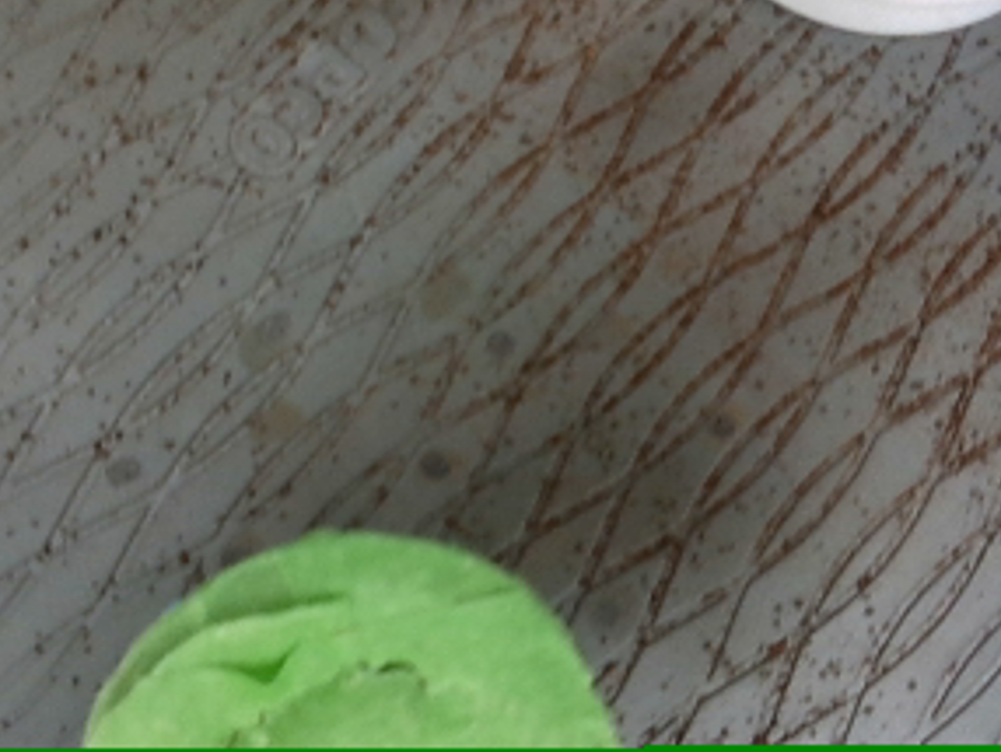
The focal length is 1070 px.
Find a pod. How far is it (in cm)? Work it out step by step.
Position in the image: (351, 641)
Endpoints: (134, 640), (572, 640)
Apparent size = 572 - 134 = 438 px
True size ≈ 4.1 cm
Depth = focal length × true size / apparent size = 1070 × 4.1 / 438 = 10.0 cm
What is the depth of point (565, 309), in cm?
14.8
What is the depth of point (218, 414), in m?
0.14
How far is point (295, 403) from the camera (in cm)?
14.5
